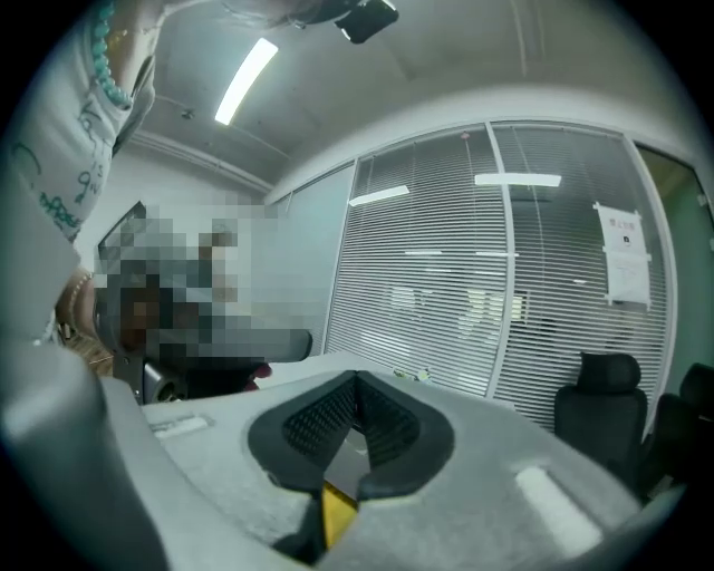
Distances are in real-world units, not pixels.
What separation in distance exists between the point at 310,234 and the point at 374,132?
127.5 cm

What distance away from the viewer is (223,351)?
0.249 ft

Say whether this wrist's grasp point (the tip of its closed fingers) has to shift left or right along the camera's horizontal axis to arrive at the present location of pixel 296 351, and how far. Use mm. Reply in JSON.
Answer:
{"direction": "left", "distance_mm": 34}

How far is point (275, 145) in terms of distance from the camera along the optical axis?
240.6 cm

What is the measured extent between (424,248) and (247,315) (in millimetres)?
998

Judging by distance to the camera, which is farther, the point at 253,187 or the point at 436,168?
the point at 253,187

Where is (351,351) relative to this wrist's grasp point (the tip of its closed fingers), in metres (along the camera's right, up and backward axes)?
(-0.032, -0.401, -1.025)

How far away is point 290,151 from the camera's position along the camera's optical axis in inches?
101.93

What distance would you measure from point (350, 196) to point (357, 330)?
3.666 ft

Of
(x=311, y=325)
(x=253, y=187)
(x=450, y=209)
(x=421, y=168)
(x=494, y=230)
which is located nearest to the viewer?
(x=494, y=230)

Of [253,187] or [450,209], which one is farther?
[253,187]

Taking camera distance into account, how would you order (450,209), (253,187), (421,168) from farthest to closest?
(253,187), (421,168), (450,209)

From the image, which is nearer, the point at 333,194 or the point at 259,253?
the point at 333,194

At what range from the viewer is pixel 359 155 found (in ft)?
4.528

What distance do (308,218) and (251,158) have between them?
7.908 ft

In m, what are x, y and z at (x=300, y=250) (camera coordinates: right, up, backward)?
(-0.610, 0.394, -1.734)

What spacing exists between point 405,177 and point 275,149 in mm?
2585

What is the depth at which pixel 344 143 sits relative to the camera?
1.625m

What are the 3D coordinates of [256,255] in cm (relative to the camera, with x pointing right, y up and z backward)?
(-171.2, 52.6, -257.1)

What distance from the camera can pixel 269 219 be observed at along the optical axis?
2.517 m

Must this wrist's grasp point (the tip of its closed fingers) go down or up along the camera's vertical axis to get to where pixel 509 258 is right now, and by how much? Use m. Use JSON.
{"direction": "up", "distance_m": 0.191}

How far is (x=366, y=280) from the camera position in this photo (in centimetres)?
115.4

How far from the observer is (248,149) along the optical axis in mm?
2308

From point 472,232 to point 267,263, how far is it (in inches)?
94.42

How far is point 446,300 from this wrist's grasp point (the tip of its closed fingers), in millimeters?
860

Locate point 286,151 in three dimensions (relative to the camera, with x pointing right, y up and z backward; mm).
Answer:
(-1362, 2601, -2563)

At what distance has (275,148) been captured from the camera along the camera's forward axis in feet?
7.200
